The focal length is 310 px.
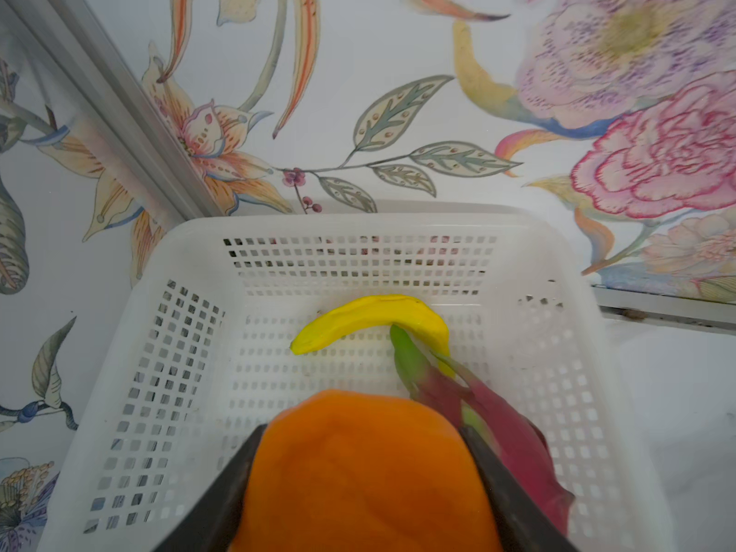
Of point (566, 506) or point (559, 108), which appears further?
point (559, 108)

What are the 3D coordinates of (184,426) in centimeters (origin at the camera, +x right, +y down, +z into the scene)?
(-15.6, 11.9, 26.3)

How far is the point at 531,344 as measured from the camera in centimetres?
27.6

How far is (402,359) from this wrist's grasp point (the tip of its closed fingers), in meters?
0.187

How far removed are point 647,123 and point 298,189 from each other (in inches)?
11.26

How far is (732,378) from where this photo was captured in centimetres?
30.0

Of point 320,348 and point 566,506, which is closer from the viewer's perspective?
point 566,506

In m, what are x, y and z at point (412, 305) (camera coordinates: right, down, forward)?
(0.043, 0.027, 0.301)

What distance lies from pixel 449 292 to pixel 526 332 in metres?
0.078

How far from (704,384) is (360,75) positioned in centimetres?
40.7

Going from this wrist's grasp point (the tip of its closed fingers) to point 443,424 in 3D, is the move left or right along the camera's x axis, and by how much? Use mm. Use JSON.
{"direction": "right", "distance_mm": 21}

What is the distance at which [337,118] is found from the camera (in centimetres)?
24.6

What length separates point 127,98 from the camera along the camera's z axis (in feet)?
0.816

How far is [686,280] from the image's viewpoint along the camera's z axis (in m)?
0.341

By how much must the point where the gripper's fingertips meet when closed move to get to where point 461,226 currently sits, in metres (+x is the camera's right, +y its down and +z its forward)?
(0.079, -0.088, 0.165)

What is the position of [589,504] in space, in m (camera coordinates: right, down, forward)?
(0.146, 0.141, 0.209)

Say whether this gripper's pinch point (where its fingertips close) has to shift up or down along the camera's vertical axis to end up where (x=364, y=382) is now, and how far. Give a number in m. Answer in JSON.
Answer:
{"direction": "down", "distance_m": 0.048}

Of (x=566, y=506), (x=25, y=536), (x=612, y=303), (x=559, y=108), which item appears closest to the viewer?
(x=566, y=506)

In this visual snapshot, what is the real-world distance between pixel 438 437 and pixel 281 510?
1.54 inches

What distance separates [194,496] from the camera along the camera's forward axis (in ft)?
0.861

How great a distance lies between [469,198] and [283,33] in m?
0.197

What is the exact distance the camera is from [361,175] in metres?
0.290

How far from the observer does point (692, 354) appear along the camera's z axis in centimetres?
31.0

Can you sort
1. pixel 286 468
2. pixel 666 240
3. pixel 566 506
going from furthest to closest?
1. pixel 666 240
2. pixel 566 506
3. pixel 286 468

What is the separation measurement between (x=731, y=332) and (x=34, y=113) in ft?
2.099

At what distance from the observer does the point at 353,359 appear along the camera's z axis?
1.020 ft

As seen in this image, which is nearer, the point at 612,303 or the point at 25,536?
the point at 25,536
